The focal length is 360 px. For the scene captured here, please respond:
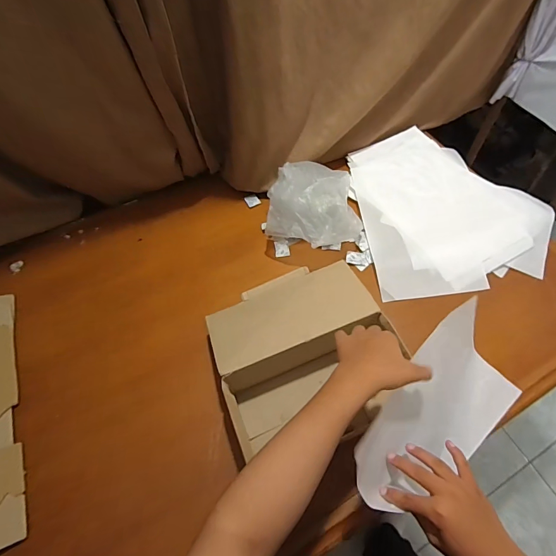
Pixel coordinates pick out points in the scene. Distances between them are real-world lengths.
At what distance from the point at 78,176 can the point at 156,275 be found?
252mm

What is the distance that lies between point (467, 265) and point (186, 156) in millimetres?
623

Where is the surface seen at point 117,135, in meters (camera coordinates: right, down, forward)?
(-0.289, -0.262, 0.685)

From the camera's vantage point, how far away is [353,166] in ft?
2.798

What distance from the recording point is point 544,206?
0.748m

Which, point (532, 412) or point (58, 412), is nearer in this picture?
point (58, 412)

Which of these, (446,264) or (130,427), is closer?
(130,427)

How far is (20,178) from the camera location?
747 mm

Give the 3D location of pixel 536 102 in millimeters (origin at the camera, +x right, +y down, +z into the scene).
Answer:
(728, -493, 949)

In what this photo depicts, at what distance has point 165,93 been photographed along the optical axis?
2.088 ft

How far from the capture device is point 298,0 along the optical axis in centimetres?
57.3

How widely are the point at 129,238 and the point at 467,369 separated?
715mm

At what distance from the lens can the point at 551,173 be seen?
136.7 cm

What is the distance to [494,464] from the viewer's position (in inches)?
46.35

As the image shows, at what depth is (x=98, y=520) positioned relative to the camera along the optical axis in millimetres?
551

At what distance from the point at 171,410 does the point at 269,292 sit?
26.0cm

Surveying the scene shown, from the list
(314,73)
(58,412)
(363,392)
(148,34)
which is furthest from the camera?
(314,73)

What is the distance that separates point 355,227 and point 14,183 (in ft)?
2.206

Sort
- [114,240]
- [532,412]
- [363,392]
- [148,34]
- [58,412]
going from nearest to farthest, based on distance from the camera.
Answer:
[363,392]
[148,34]
[58,412]
[114,240]
[532,412]

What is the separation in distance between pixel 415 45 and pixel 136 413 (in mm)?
894

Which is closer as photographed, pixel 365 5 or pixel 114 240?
pixel 365 5

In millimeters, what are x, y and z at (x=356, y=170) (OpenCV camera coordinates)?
(190, -256, 845)

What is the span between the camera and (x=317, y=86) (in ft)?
2.359
